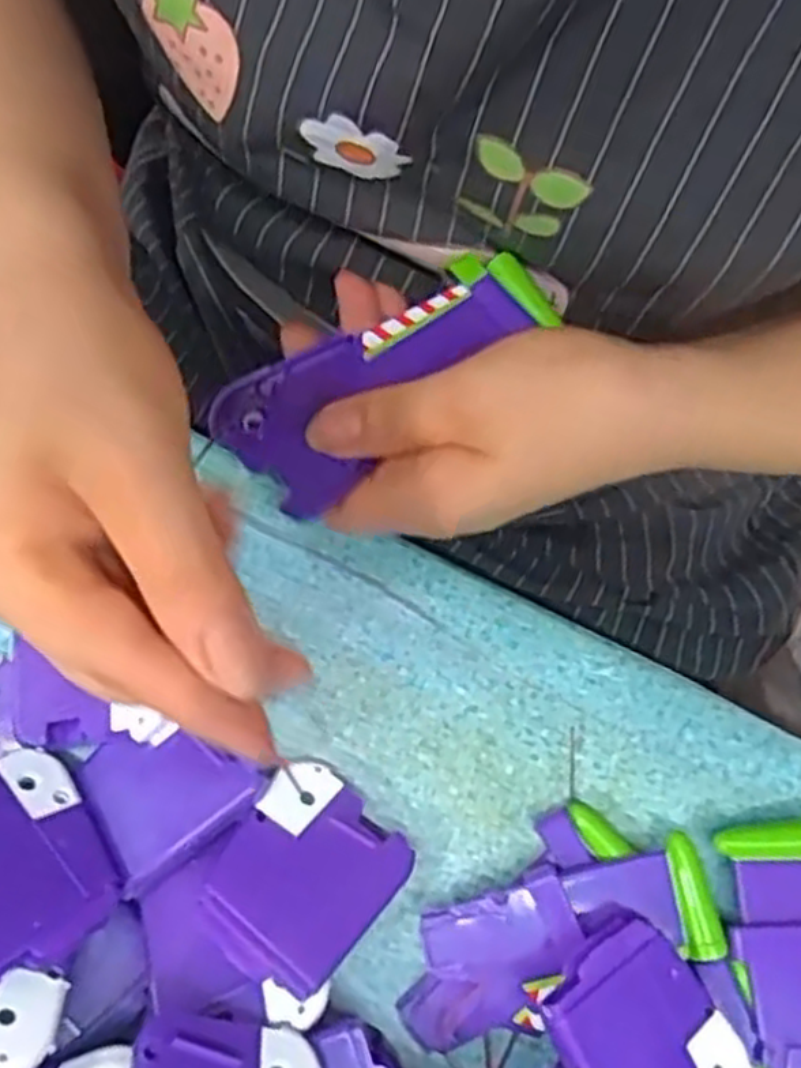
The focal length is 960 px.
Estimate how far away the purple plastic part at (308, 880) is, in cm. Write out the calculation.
Edge pixels: (359, 795), (230, 962)
True size ≈ 6.6 cm
Apparent size = √((359 − 230)² + (962 − 795)²) = 211 px
Depth = focal length × true size / apparent size = 960 × 6.6 / 211 = 30.0 cm
